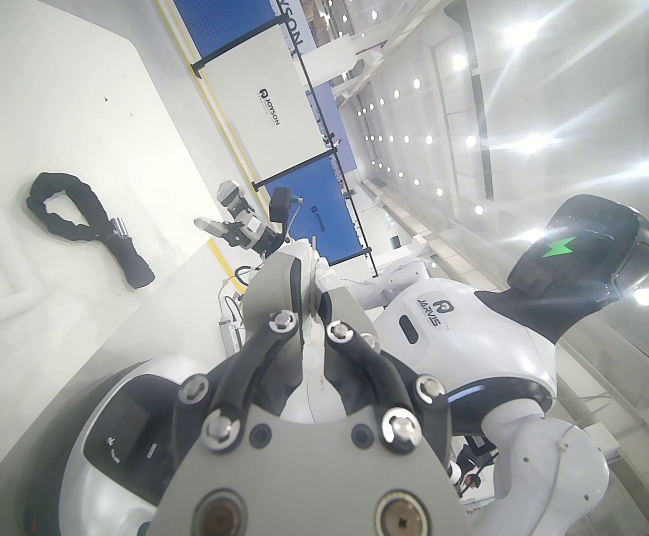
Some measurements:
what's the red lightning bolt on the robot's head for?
the lightning bolt is green, not red
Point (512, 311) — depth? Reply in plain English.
Point (512, 311) sits about 43.0 cm away.
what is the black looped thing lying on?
a white tabletop
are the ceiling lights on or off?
they're on
